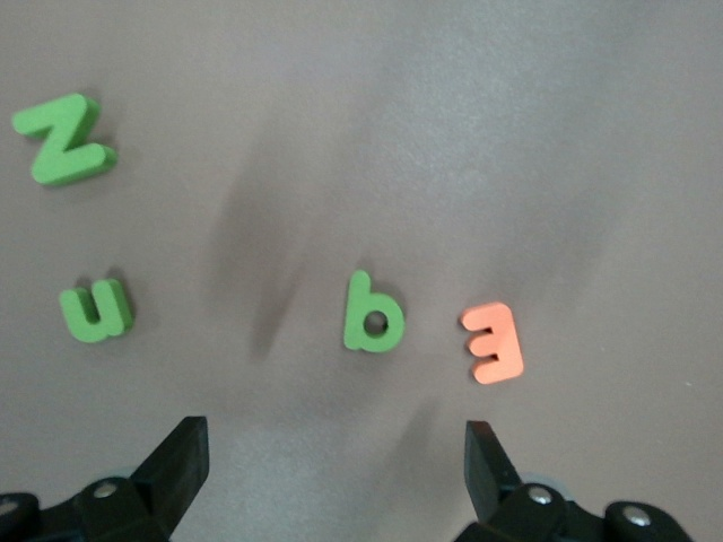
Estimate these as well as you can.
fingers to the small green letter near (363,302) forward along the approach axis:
2.2 centimetres
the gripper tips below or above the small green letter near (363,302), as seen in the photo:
below
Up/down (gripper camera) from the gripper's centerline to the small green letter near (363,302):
up
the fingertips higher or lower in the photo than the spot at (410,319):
lower
